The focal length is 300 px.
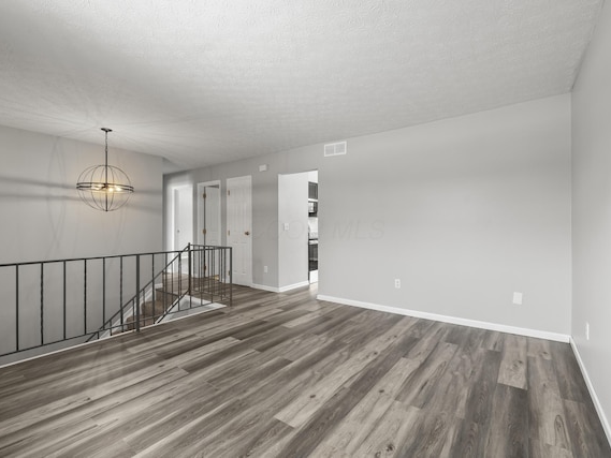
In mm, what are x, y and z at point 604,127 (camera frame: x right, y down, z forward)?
(1927, -656, 1853)

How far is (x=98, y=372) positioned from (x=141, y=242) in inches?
142

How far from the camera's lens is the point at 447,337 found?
3.25 meters

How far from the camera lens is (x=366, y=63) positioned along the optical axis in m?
2.52

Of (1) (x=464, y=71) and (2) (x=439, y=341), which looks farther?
(2) (x=439, y=341)

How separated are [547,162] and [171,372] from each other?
4216mm

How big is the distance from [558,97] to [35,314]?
7307 millimetres

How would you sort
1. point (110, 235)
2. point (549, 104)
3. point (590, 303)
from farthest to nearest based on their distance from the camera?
point (110, 235) → point (549, 104) → point (590, 303)

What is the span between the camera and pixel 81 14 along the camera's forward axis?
6.43ft

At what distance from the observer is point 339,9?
6.22 feet

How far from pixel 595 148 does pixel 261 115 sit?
3217 millimetres

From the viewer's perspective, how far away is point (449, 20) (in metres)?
1.98

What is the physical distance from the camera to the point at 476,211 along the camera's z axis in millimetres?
3525

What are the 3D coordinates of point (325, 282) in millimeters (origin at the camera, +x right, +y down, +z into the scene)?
(347, 889, 4912)

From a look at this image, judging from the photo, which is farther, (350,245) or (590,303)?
(350,245)

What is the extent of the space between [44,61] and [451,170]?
420 centimetres

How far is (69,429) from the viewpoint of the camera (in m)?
1.86

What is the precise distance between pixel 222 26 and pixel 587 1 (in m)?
2.32

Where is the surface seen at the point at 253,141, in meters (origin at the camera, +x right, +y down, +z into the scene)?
(-0.83, -1.43, 4.88)

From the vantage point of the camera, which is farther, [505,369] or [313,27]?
[505,369]

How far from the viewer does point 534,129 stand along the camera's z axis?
10.4 feet

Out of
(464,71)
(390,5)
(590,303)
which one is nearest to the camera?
(390,5)

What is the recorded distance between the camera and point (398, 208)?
4.13 m
